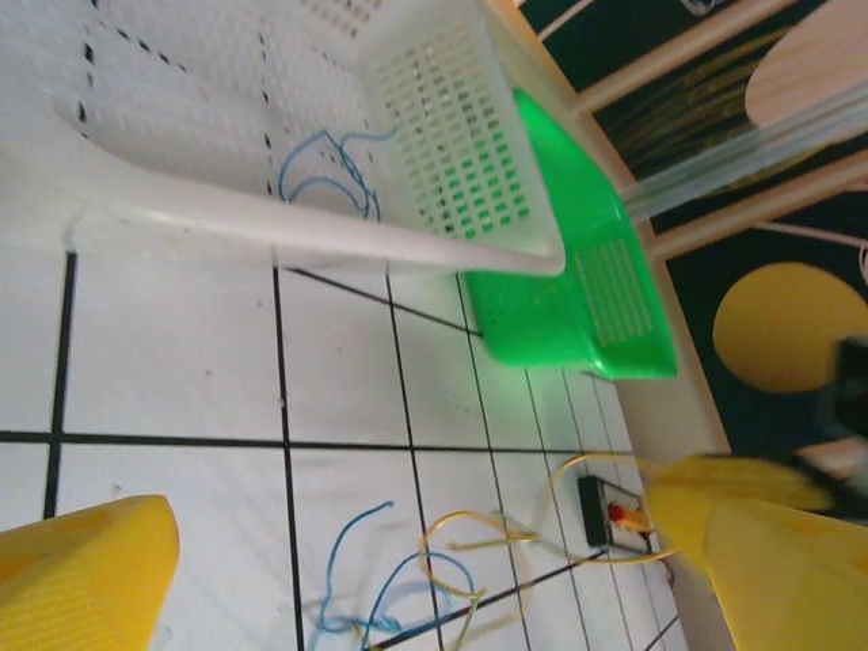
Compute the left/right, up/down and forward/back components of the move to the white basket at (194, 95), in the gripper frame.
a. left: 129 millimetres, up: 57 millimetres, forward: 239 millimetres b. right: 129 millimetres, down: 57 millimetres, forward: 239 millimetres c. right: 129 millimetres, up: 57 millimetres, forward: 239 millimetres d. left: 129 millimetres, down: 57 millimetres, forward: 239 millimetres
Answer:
a
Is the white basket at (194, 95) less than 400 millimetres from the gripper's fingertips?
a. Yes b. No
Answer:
a
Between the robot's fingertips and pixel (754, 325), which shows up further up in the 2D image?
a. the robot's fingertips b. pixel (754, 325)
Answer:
b
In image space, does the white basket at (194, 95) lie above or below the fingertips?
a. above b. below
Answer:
a
